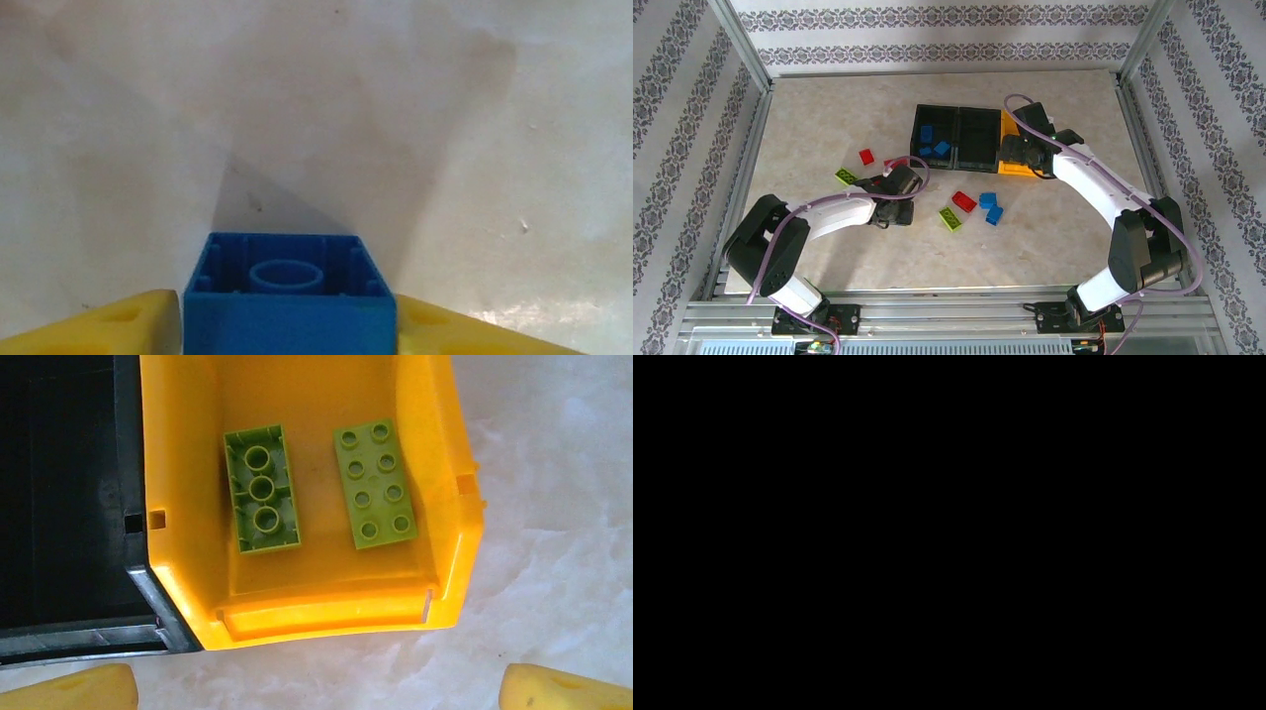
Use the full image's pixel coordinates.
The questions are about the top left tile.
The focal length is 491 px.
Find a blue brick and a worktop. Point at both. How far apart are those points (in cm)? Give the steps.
Blue brick: pixel (288, 315), depth ≈ 7.1 cm
Worktop: pixel (378, 23), depth ≈ 9.8 cm
Offset in the image plane ≈ 5.2 cm
Depth offset = 9.8 - 7.1 = 2.7 cm
Straight-line distance = sqrt(offset in the image plane^2 + depth offset^2) = sqrt(5.2^2 + 2.7^2) = 5.9 cm
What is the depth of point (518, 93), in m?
0.099
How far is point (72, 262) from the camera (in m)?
0.103
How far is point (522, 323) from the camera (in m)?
0.104
